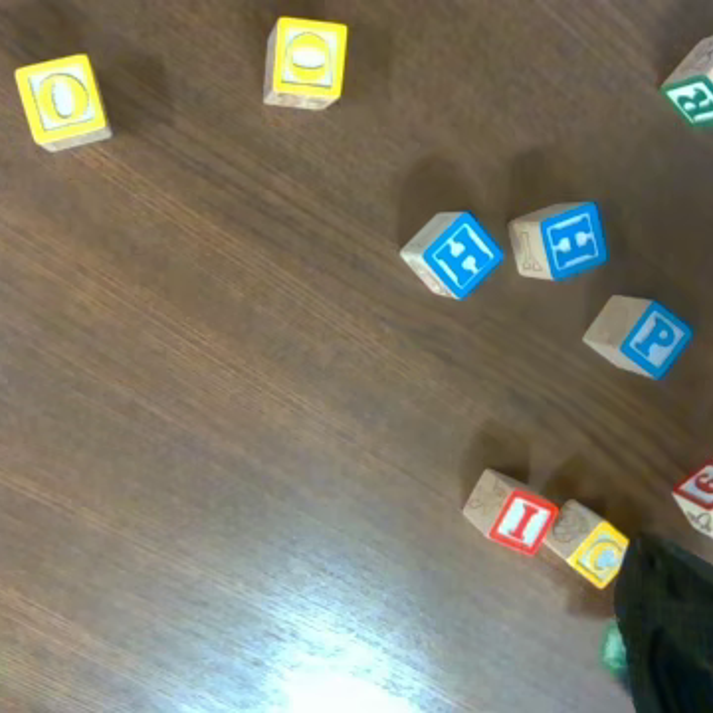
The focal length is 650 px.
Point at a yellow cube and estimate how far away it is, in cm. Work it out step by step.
Position in the image: (60, 98)
Edges: (52, 60), (73, 145)
Size in pixels = sqrt((73 - 52)^2 + (145 - 60)^2) = 88 px
Actual size: about 3.4 cm
Distance from the camera = focal length * actual size / size in pixels = 650 * 3.4 / 88 = 25.1 cm
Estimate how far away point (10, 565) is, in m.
0.33
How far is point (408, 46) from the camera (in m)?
0.31
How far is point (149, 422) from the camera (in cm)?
32.5
